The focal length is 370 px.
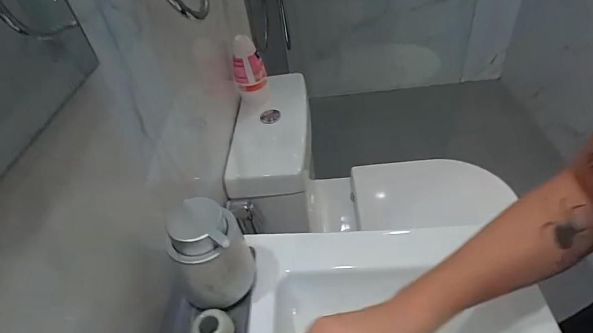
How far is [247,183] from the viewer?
71.2cm

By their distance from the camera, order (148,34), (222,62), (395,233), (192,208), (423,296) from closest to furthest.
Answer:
(423,296)
(192,208)
(148,34)
(395,233)
(222,62)

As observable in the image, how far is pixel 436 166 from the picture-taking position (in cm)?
120.2

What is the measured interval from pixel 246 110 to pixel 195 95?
17.2 centimetres

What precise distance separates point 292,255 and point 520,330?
27.3 cm

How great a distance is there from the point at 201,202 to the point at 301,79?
0.690 m

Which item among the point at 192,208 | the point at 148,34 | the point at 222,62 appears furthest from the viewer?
the point at 222,62

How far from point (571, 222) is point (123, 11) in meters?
0.482

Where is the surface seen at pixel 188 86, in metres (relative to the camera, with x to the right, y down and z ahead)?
(-0.213, -0.158, 0.726)

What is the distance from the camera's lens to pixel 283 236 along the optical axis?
20.47 inches

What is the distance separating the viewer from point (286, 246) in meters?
0.506

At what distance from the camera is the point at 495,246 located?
1.057ft

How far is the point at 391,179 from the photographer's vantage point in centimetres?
125.7

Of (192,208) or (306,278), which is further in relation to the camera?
(306,278)

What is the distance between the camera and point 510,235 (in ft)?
1.059

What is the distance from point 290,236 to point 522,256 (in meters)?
0.289

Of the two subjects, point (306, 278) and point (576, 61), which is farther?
point (576, 61)

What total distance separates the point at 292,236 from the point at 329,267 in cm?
6.8

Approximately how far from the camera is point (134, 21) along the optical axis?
414 millimetres

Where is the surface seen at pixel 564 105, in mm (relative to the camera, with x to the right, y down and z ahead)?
(1174, -268, 1610)

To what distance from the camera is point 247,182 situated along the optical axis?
0.712 m

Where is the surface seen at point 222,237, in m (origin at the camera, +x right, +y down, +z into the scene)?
(-0.073, 0.070, 0.361)

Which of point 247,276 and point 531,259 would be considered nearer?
point 531,259
